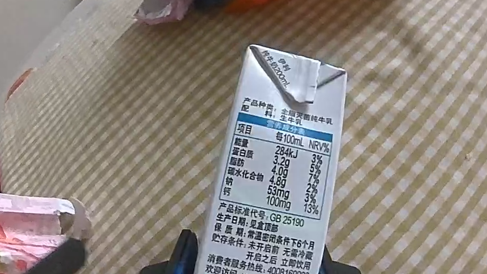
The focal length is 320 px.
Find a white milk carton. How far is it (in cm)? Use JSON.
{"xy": [263, 239], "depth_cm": 9.4}
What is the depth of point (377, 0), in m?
0.20
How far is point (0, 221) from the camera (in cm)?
16.5
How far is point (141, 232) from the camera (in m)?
0.19
